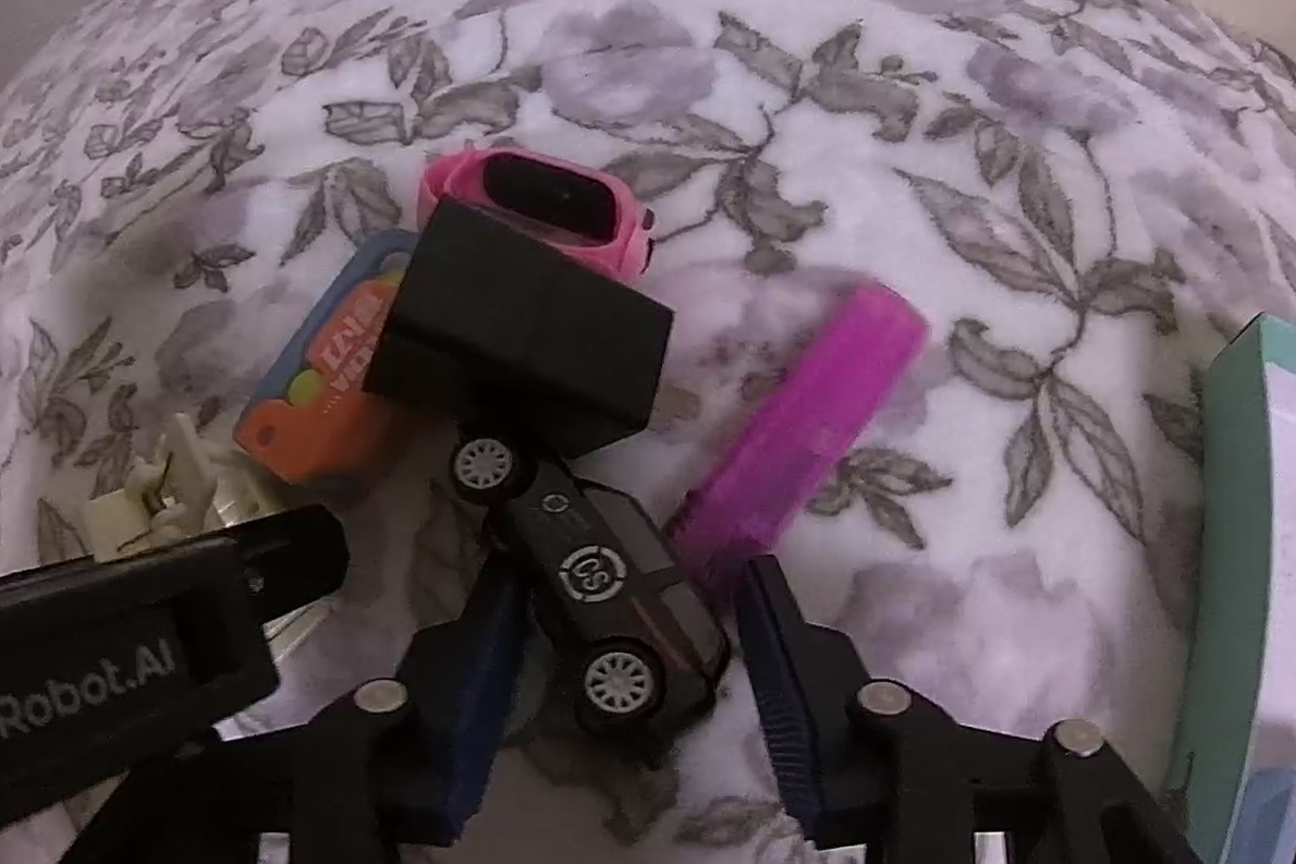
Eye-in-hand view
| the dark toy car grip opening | 2.5 cm |
